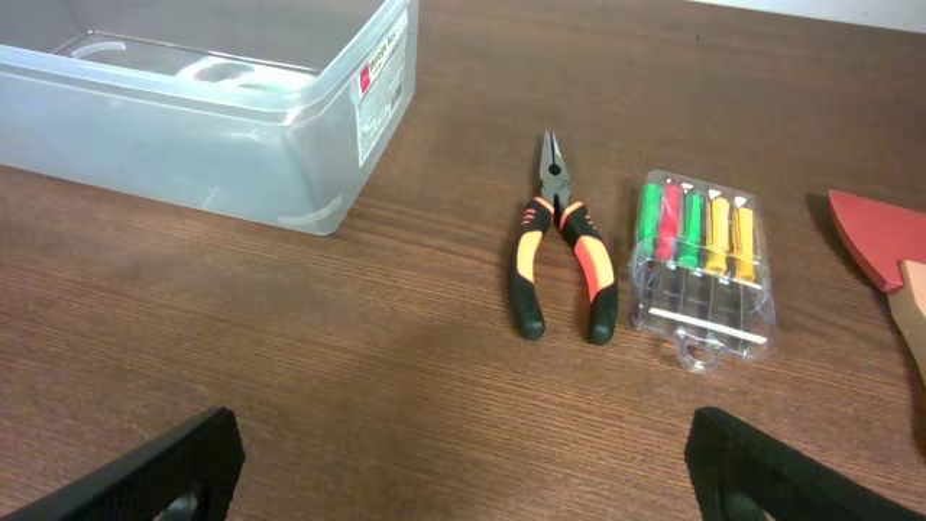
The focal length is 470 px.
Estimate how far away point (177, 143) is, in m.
0.230
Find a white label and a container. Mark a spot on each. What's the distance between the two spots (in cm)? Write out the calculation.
White label: at (381, 74), depth ≈ 26.4 cm
Container: at (702, 303), depth ≈ 24.1 cm
Offset across the image ≈ 21.2 cm
Depth offset = 26.4 - 24.1 = 2.3 cm
Total distance = sqrt(offset across the image^2 + depth offset^2) = sqrt(21.2^2 + 2.3^2) = 21.3 cm
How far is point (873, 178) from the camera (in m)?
0.334
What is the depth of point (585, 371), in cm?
22.9
